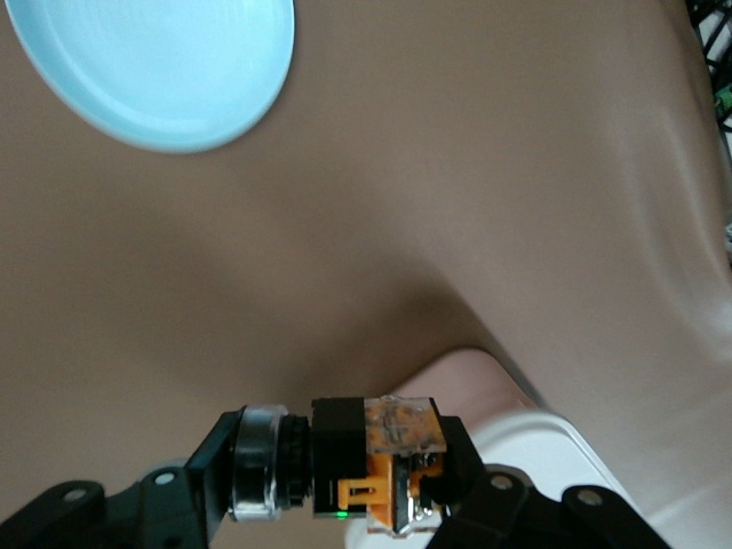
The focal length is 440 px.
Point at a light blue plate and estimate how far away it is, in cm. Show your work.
Location: (168, 74)
Endpoints: (42, 76), (285, 76)
Size in the image = 285 - 42 = 243 px
Real size: about 16.8 cm
Distance = focal length * real size / size in the image = 440 * 16.8 / 243 = 30.4 cm
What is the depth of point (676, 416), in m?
0.63
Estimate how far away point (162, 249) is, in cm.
39.3
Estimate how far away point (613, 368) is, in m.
0.56
